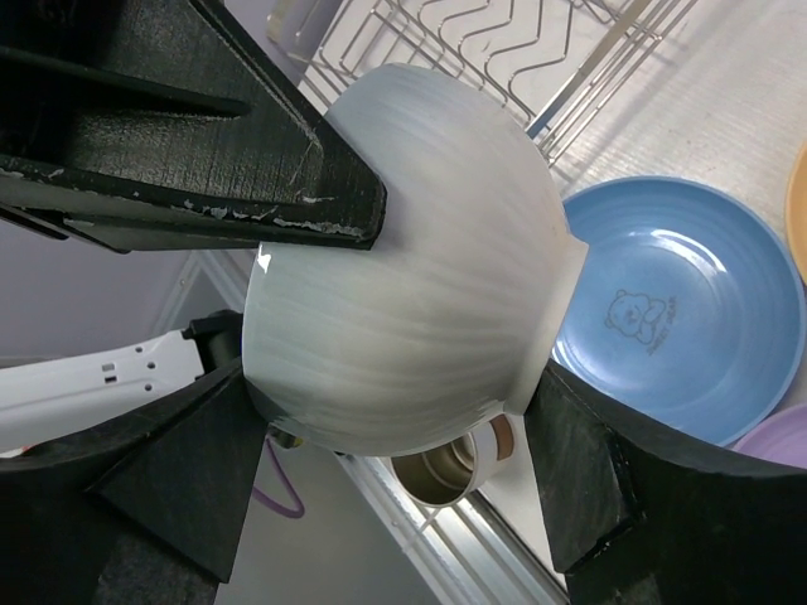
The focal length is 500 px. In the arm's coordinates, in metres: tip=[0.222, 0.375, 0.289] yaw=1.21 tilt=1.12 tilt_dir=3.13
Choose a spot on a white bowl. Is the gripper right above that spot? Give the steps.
White bowl: pixel (404, 252)
Spot straight below the gripper: (622, 365)
Gap right in the image ≈ 0.032 m, ignoring height (the point only appears left of the landing spot because of the viewpoint)
Gap up in the image ≈ 0.023 m
Image right, in the arm's axes = (cos(yaw), sin(yaw)) = (cos(1.21), sin(1.21)) = (0.353, 0.936)
Image up, in the arm's axes = (-sin(yaw), cos(yaw)) = (-0.936, 0.353)
Move = gap right × image right + gap up × image up = 0.032 × (0.353, 0.936) + 0.023 × (-0.936, 0.353) = (-0.010, 0.038) m
Goal = tip + move = (0.222, 0.375) + (-0.010, 0.038) = (0.212, 0.413) m
Distance to move = √((-0.010)² + 0.038²) = 0.039 m
Lined up (within 0.02 m)? 0.039 ≥ 0.02, so no
